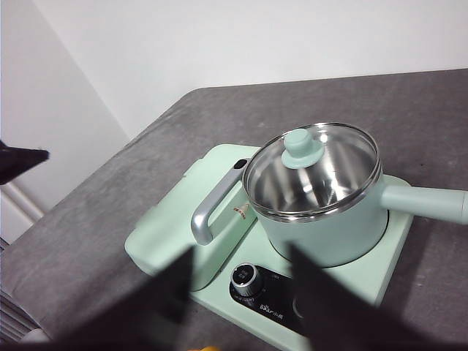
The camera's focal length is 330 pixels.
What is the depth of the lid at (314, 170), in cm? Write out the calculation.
Real size ~ 15.5 cm
Edges: (247, 194), (378, 149)
Size in pixels = sqrt((378 - 247)**2 + (194 - 149)**2) = 139 px
Depth = focal length * real size / size in pixels = 330 * 15.5 / 139 = 36.8 cm
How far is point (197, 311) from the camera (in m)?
0.464
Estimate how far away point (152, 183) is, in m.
0.772
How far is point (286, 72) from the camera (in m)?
0.907
